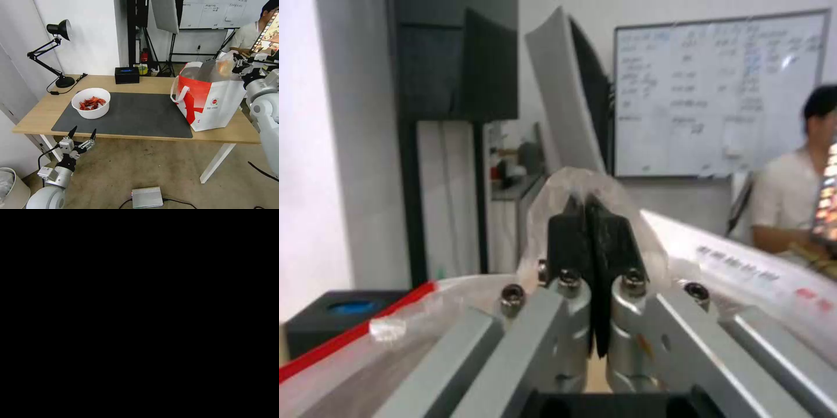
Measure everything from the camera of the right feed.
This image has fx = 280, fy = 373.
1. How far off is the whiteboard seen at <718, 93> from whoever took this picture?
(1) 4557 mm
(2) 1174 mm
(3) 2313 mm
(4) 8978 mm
3
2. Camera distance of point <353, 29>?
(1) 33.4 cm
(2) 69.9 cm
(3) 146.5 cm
2
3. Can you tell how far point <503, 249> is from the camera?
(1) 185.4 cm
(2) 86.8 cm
1
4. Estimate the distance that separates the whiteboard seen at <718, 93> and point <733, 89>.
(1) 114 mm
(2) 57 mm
1
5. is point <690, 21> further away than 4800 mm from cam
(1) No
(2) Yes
1
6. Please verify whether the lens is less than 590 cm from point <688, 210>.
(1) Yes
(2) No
1
